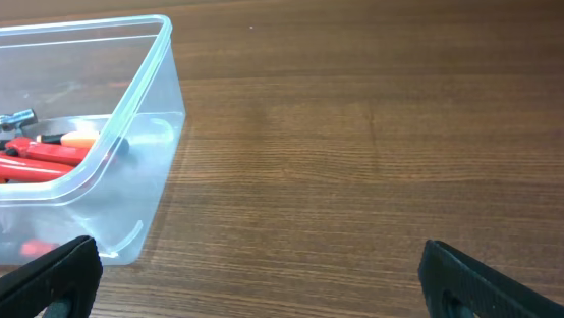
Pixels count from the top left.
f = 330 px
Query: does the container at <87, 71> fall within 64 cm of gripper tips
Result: yes
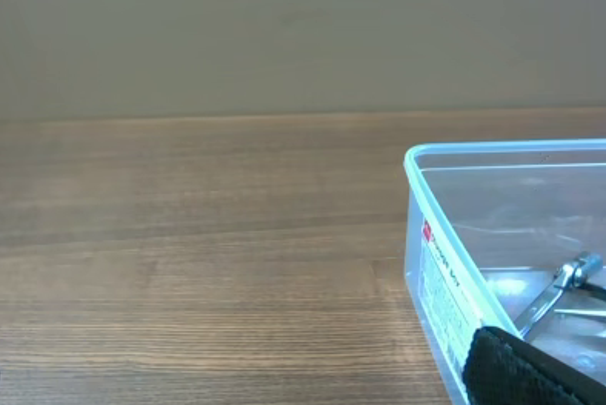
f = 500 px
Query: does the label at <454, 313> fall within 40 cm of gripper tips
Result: yes
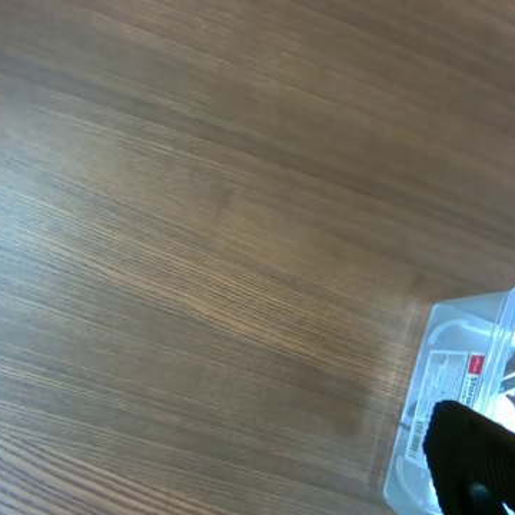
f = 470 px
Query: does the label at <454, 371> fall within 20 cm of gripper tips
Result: no
